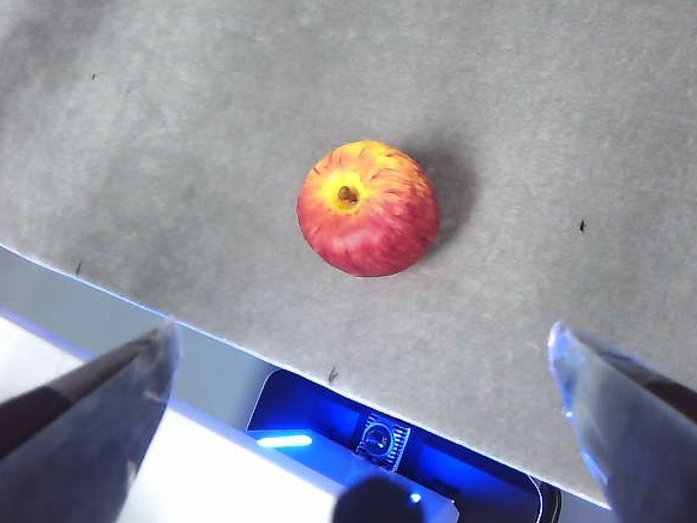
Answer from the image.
For a two-finger grasp, how wide is the apple in millimetres?

72 mm.

The apple is how far from the camera in millimetres?

262 mm.

